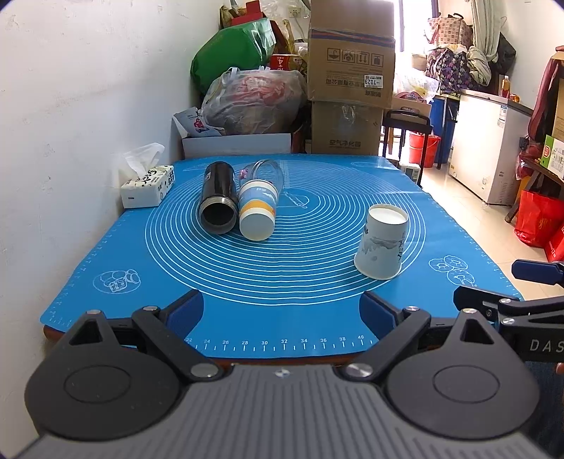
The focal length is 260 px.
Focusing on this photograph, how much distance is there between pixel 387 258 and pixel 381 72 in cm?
60.8

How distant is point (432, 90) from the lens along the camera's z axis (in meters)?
0.77

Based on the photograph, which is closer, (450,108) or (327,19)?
(327,19)

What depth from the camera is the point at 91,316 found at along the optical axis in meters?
0.08

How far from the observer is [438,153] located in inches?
84.67

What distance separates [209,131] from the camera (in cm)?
75.6

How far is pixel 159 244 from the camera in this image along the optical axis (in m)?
0.38

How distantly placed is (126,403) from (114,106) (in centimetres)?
58.3

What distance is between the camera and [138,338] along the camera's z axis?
0.08 meters

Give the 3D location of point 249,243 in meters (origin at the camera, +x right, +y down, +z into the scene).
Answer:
(-0.050, 0.019, 0.386)

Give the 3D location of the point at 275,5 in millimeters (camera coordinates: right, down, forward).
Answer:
(-47, -1258, 1073)

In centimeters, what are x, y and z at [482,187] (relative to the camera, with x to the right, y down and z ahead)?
(153.0, -33.2, 158.7)

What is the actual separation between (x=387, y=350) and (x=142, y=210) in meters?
0.53

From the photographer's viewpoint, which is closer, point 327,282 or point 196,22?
point 327,282

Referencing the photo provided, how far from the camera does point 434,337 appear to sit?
8.1 centimetres

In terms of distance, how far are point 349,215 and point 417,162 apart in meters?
2.14

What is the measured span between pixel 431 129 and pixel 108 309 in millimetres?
1039

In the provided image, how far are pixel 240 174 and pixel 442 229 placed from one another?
1.260 feet

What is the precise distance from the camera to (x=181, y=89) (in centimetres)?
76.8

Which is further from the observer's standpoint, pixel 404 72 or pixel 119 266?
pixel 404 72

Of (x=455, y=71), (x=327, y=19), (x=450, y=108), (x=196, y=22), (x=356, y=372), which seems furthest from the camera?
(x=450, y=108)

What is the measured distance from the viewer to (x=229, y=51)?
76.6 centimetres

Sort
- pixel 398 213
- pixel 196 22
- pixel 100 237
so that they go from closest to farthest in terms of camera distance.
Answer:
pixel 398 213, pixel 100 237, pixel 196 22
